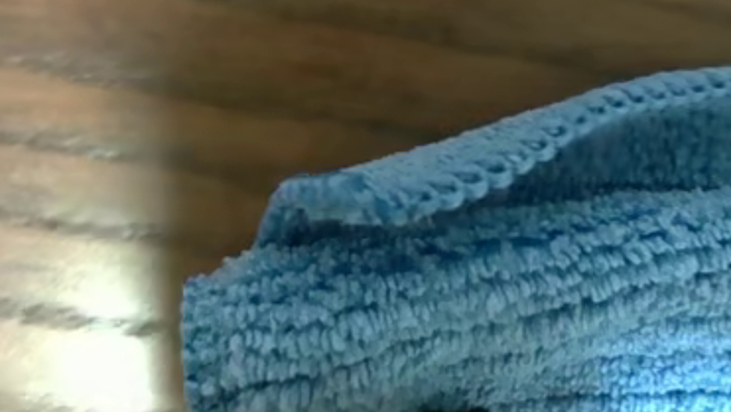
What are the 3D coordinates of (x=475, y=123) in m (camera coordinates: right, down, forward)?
(0.015, -0.011, 0.086)

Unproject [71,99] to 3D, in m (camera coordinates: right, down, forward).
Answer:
(-0.036, -0.013, 0.083)

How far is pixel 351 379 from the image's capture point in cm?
7.9

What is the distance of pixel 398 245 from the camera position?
81mm

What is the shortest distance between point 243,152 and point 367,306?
0.086ft

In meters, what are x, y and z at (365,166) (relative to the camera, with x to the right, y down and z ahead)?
(0.000, -0.005, 0.083)

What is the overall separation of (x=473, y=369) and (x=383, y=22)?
0.151ft

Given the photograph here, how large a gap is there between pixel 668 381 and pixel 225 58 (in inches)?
2.98

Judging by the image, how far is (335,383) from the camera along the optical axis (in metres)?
0.079

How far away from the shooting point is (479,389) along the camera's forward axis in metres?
0.085

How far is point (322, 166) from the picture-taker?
0.087m

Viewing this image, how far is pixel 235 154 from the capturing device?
8.6cm

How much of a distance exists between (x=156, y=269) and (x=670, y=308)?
0.229ft

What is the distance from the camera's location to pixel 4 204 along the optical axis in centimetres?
8.6

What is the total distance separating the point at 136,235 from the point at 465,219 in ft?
0.142

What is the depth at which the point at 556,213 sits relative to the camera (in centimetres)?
8.2

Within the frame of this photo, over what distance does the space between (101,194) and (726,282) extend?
8.4cm

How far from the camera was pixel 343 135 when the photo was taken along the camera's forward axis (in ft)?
0.281
